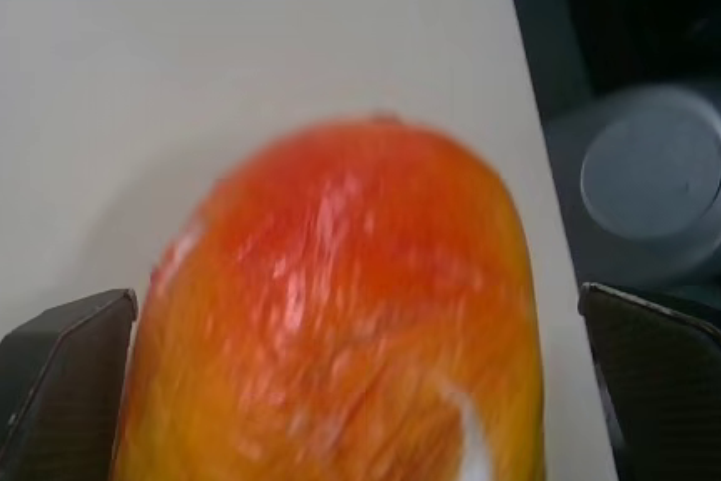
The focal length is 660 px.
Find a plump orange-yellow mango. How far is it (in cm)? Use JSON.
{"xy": [327, 476], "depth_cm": 6.6}
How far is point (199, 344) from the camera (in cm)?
7.3
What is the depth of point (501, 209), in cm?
8.3
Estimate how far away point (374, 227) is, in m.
0.073
